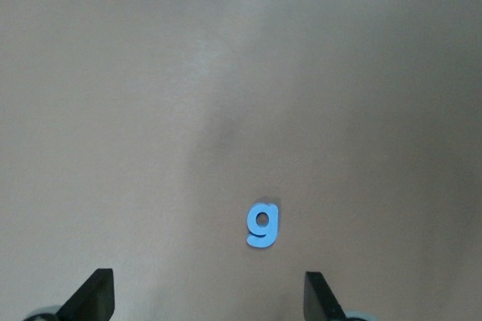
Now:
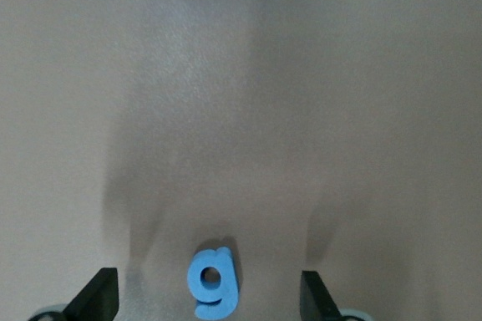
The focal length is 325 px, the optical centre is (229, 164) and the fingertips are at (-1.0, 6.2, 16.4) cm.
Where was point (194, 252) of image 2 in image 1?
[253, 202]
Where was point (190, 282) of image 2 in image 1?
[249, 219]
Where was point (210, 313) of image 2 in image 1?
[257, 242]
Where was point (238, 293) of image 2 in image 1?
[277, 233]
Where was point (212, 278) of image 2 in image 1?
[263, 219]
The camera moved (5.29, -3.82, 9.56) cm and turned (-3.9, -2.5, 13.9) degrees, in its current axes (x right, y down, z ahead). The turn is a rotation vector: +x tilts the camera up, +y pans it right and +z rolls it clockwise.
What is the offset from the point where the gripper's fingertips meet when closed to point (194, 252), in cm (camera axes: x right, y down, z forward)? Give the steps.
Match in image 1: (253, 202)
Lens distortion: small
With the camera's turn undone = (253, 202) rotated by (3.9, 2.5, -13.9) degrees = (273, 171)
Parallax in y = 171 - 252 = -81 px
Pixels from centre = 171 - 164 = 7 px
Depth = (focal length * move down - pixels from centre * move ahead) / parallax = (325 * (-3.82) - 7 * 9.56) / (-81) = (-1241.5 - 66.92) / (-81) = -1308.42 / (-81) = 16.2 cm
Right of the camera = (x - centre x) * depth / focal length = (194 - 229) * 16.2 / 325 = -1.7 cm
Down from the camera = (y - centre y) * depth / focal length = (252 - 164) * 16.2 / 325 = 4.4 cm
Offset = (right, down, depth) - fingertips = (-1.7, 4.4, 16.2) - (-1.0, 6.2, 16.4) = (-0.7, -1.8, -0.2) cm
Would the fingertips close on that exact spot? no
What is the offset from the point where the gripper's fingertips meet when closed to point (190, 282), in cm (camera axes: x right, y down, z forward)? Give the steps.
Match in image 1: (249, 219)
Lens distortion: small
With the camera's turn undone = (249, 219) rotated by (3.9, 2.5, -13.9) degrees = (273, 189)
Parallax in y = 189 - 282 = -93 px
Pixels from centre = 189 - 164 = 25 px
Depth = (focal length * move down - pixels from centre * move ahead) / parallax = (325 * (-3.82) - 25 * 9.56) / (-93) = (-1241.5 - 239) / (-93) = -1480.5 / (-93) = 15.9 cm
Right of the camera = (x - centre x) * depth / focal length = (190 - 229) * 15.9 / 325 = -1.9 cm
Down from the camera = (y - centre y) * depth / focal length = (282 - 164) * 15.9 / 325 = 5.8 cm
Offset = (right, down, depth) - fingertips = (-1.9, 5.8, 15.9) - (-1.0, 6.2, 16.4) = (-0.9, -0.4, -0.5) cm
Would the fingertips close on that exact spot? yes
